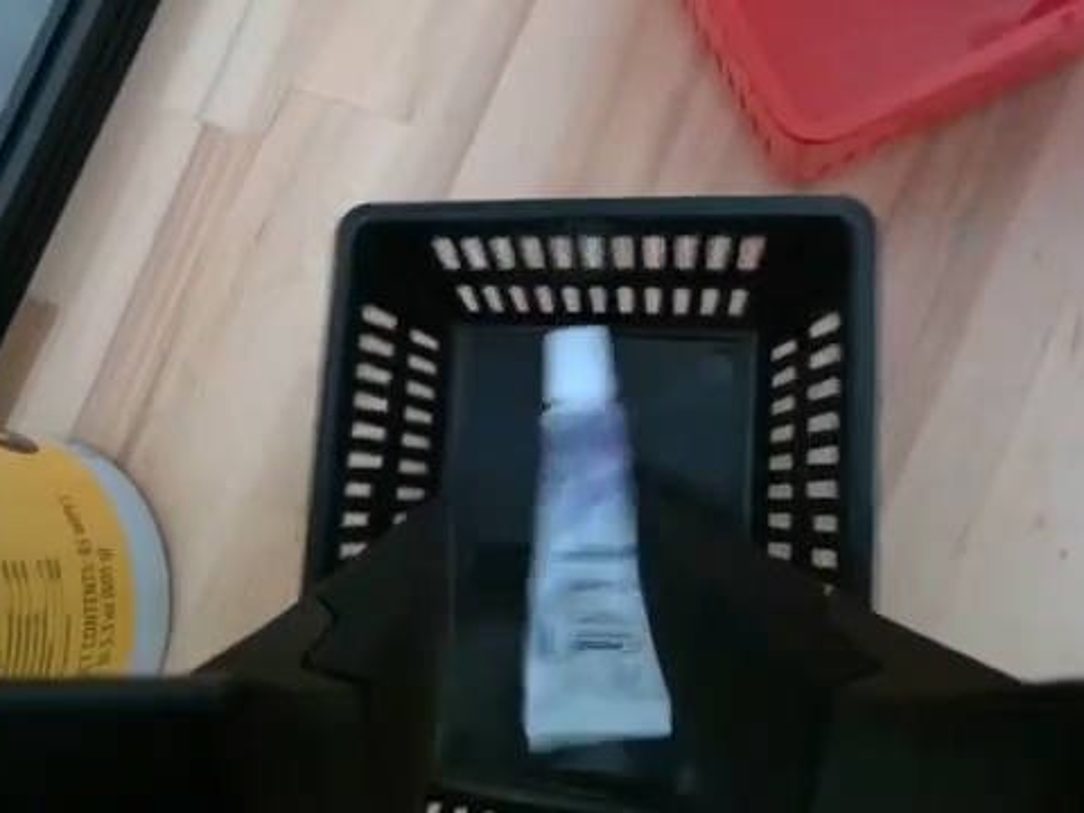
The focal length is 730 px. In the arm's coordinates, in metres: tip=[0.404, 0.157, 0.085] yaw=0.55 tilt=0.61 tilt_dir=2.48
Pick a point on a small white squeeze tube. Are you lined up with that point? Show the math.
Small white squeeze tube: pixel (581, 543)
Where the gripper would land, going straight down: (598, 554)
Error right in the picture: about -0.004 m
Error up in the picture: about 0.003 m
Picture right, in the arm's axes = (cos(yaw), sin(yaw)) = (cos(0.55), sin(0.55)) = (0.853, 0.523)
Picture up, in the arm's axes = (-sin(yaw), cos(yaw)) = (-0.523, 0.853)
Move = error right * picture right + error up * picture up = -0.004 * (0.853, 0.523) + 0.003 * (-0.523, 0.853) = (-0.005, 0.000) m
New position = tip + move = (0.404, 0.157) + (-0.005, 0.000) = (0.399, 0.157) m
Distance to move = sqrt((-0.005)^2 + 0.000^2) = 0.005 m
Lined up (within 0.02 m)? 0.005 < 0.02, so yes
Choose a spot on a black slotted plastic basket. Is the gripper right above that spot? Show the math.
Black slotted plastic basket: pixel (597, 249)
Where the gripper would land, going straight down: (598, 554)
Error right in the picture: about 0.004 m
Error up in the picture: about 0.070 m
Picture right, in the arm's axes = (cos(yaw), sin(yaw)) = (cos(0.55), sin(0.55)) = (0.853, 0.523)
Picture up, in the arm's axes = (-sin(yaw), cos(yaw)) = (-0.523, 0.853)
Move = error right * picture right + error up * picture up = 0.004 * (0.853, 0.523) + 0.070 * (-0.523, 0.853) = (-0.033, 0.062) m
New position = tip + move = (0.404, 0.157) + (-0.033, 0.062) = (0.371, 0.219) m
Distance to move = sqrt((-0.033)^2 + 0.062^2) = 0.070 m
Lined up (within 0.02 m)? 0.070 >= 0.02, so no
